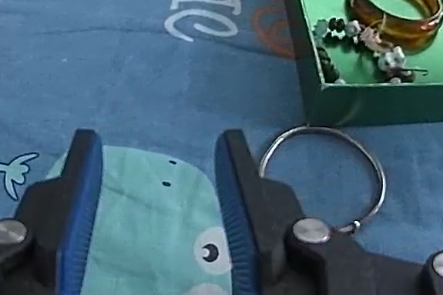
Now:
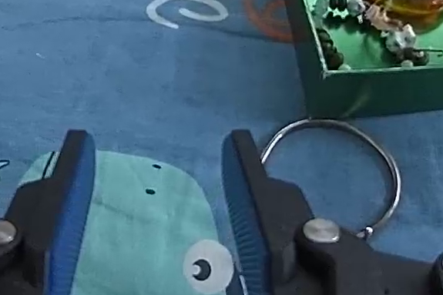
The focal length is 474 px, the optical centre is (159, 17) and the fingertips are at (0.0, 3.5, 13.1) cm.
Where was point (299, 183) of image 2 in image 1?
[293, 184]
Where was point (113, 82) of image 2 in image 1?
[132, 88]
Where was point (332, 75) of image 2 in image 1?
[329, 87]
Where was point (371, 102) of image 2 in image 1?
[362, 113]
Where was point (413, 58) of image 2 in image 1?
[401, 76]
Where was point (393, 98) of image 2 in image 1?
[382, 110]
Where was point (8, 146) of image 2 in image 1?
[36, 141]
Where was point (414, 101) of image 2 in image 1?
[400, 114]
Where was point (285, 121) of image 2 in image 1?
[285, 127]
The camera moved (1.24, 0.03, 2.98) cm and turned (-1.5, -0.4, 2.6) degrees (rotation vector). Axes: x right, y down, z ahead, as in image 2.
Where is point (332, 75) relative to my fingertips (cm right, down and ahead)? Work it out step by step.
Same point in image 1: (329, 87)
Lens distortion: too large to triangulate
Estimated depth ≈ 19.8 cm
Right of the camera ≈ 7.6 cm
Down from the camera ≈ 2.5 cm
Offset = (right, down, depth) − fingertips = (7.6, 2.5, 19.8) − (0.0, 3.5, 13.1) = (7.6, -1.0, 6.7) cm
Between the fingers? no
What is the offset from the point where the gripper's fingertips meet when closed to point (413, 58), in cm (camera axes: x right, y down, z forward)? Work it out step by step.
Same point in image 1: (401, 76)
Lens distortion: too large to triangulate
Estimated depth ≈ 23.0 cm
Right of the camera ≈ 13.8 cm
Down from the camera ≈ 2.2 cm
Offset = (right, down, depth) − fingertips = (13.8, 2.2, 23.0) − (0.0, 3.5, 13.1) = (13.8, -1.3, 9.9) cm
Between the fingers? no
